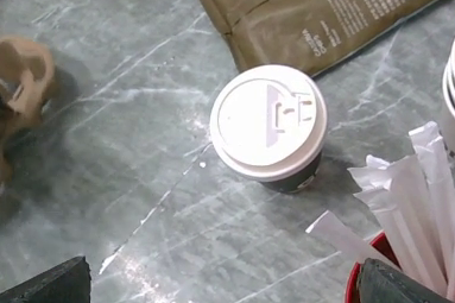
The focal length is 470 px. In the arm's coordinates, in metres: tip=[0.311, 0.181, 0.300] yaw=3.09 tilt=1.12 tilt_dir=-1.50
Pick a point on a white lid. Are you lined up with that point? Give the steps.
White lid: pixel (269, 124)
Going straight down, the gripper lands at: (320, 300)
Gap right in the image ≈ -0.020 m
Gap up in the image ≈ 0.122 m
Image right, in the arm's axes = (cos(yaw), sin(yaw)) = (cos(3.09), sin(3.09)) = (-0.999, 0.052)
Image up, in the arm's axes = (-sin(yaw), cos(yaw)) = (-0.052, -0.999)
Move = gap right · image right + gap up · image up = -0.020 · (-0.999, 0.052) + 0.122 · (-0.052, -0.999) = (0.014, -0.123) m
Goal = tip + move = (0.311, 0.181) + (0.014, -0.123) = (0.325, 0.058) m
Length of the move = √(0.014² + (-0.123)²) = 0.124 m
Lined up (within 0.02 m)? 0.124 ≥ 0.02, so no
